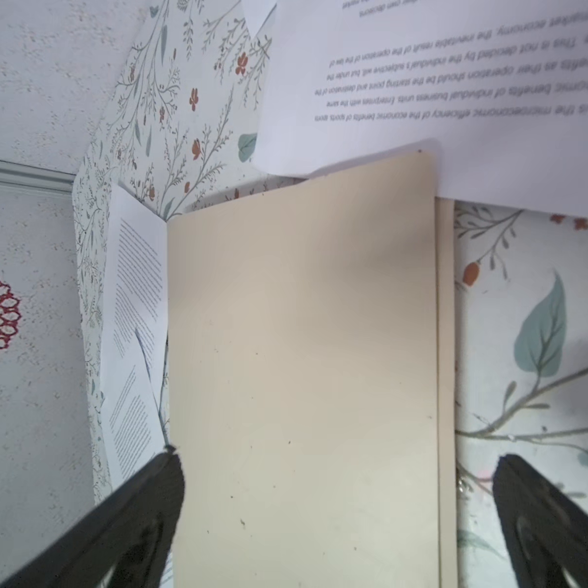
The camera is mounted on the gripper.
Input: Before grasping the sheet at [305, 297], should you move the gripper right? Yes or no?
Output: no
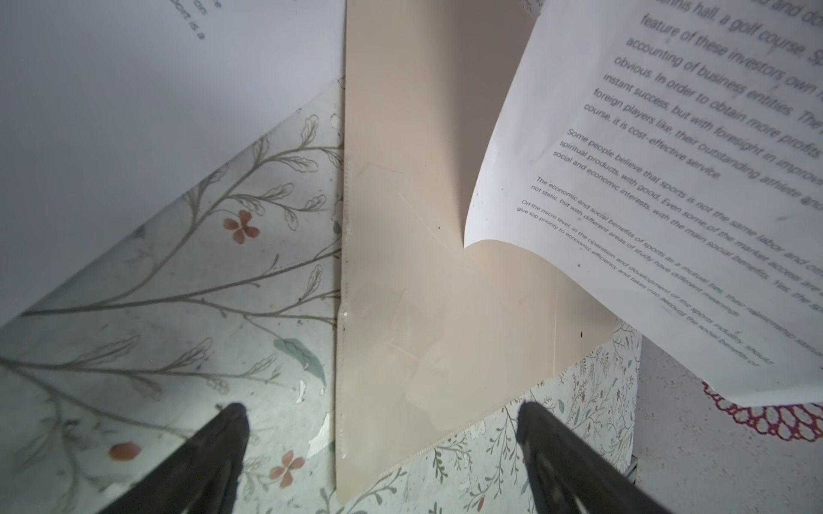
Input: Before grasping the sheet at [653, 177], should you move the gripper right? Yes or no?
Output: yes
